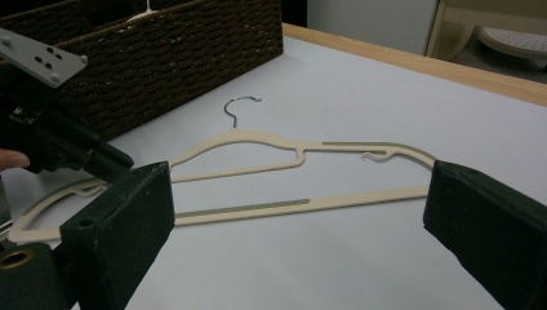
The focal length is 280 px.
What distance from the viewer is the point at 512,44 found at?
1.410 metres

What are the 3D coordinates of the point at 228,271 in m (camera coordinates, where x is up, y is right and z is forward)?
(-0.091, -0.034, 0.217)

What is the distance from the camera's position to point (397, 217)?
9.25 inches

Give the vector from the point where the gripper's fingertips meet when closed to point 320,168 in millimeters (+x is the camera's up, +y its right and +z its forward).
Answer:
(-8, 39, 174)

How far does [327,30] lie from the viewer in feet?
5.111

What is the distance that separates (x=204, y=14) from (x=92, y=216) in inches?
14.50

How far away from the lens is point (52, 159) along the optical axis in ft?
0.868

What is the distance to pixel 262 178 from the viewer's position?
28.5 centimetres

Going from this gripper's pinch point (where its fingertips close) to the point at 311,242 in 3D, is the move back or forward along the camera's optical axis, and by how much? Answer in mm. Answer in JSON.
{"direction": "forward", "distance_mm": 115}

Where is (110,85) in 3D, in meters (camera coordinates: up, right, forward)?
(0.082, -0.195, 0.334)

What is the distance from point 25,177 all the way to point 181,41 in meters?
0.248

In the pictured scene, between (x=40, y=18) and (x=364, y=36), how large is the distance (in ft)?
4.550

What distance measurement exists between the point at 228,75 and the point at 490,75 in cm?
38.8

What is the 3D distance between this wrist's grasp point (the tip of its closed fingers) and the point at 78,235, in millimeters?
74

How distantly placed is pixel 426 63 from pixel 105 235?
0.512 meters

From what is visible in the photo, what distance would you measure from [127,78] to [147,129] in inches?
2.74

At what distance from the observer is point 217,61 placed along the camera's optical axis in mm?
413

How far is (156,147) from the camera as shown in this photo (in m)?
0.342

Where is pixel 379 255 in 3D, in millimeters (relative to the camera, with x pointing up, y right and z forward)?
(-77, 82, 213)

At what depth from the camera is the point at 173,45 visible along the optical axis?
0.362m

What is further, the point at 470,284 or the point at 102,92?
the point at 102,92

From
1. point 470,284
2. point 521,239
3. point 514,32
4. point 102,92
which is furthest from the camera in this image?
point 514,32

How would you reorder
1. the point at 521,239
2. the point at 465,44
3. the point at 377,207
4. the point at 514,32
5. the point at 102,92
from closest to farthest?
the point at 521,239, the point at 377,207, the point at 102,92, the point at 514,32, the point at 465,44

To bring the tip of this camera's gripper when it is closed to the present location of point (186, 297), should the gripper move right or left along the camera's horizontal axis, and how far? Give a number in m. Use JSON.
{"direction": "left", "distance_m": 0.073}

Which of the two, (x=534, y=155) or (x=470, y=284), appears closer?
(x=470, y=284)

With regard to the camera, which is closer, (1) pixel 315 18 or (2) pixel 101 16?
(2) pixel 101 16

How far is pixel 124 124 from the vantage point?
0.363 meters
